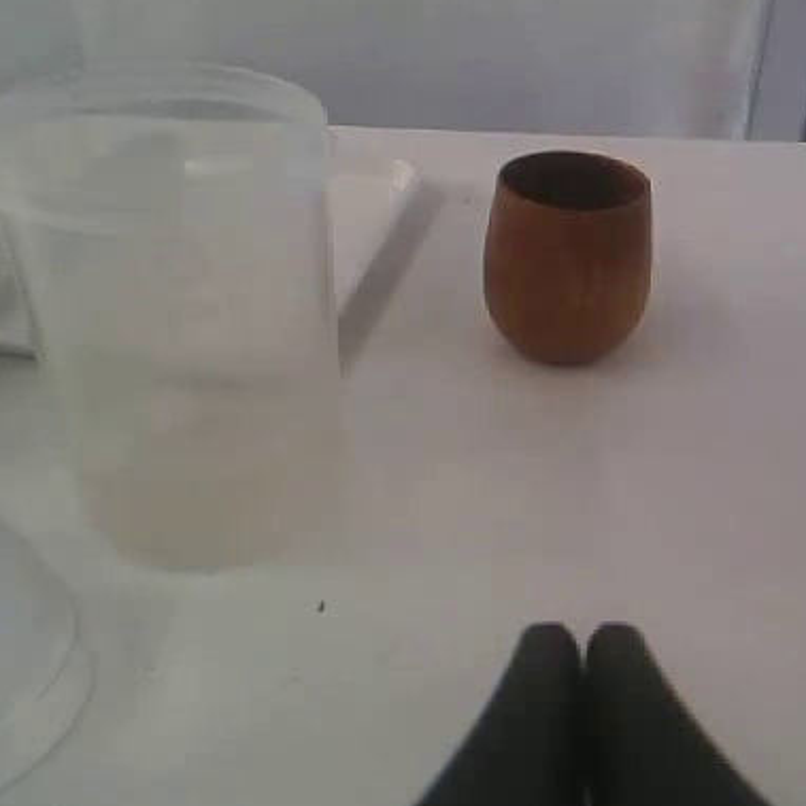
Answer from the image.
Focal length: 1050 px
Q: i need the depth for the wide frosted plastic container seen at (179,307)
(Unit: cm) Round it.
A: roughly 28 centimetres
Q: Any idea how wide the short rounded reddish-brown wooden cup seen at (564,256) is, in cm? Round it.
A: roughly 7 centimetres
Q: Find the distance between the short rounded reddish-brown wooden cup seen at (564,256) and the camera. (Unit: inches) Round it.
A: roughly 17 inches
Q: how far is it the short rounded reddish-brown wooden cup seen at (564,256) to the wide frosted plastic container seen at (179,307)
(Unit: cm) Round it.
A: roughly 18 centimetres
